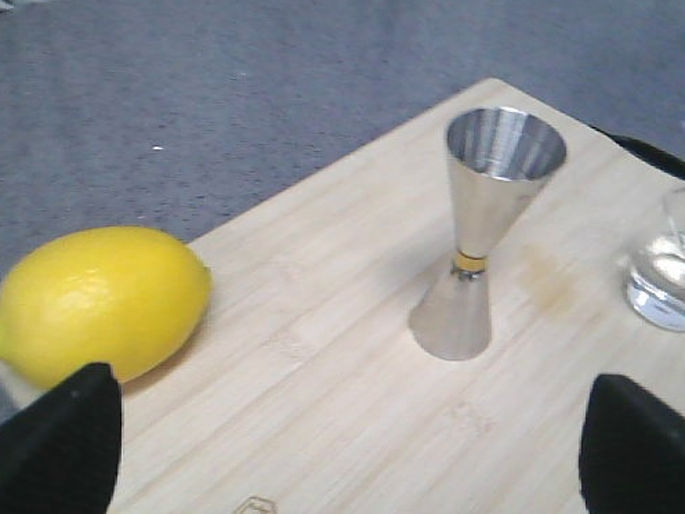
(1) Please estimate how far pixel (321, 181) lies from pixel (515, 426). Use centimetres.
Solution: ~18.0 centimetres
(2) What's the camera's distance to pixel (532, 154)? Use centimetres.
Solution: ~26.2 centimetres
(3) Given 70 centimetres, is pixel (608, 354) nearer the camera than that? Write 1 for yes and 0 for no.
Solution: 1
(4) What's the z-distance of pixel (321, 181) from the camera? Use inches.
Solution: ~15.9 inches
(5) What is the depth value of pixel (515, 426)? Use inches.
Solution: ~11.8 inches
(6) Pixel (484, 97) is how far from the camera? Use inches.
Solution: ~18.9 inches
